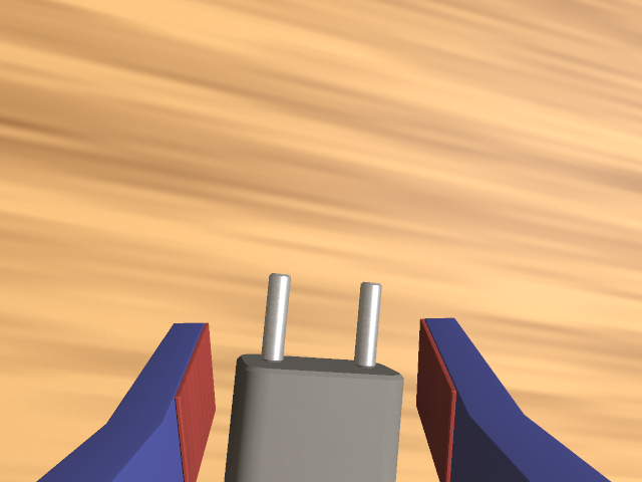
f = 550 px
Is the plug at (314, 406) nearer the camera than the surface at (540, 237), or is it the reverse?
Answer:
The plug at (314, 406)
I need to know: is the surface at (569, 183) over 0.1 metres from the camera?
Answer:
Yes
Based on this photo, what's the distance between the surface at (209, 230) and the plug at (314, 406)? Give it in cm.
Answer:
Approximately 4.2 centimetres
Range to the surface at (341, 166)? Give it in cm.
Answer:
Approximately 12.3 centimetres
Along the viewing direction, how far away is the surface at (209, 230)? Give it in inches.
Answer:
Approximately 4.6 inches
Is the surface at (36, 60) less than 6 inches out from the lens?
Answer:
Yes
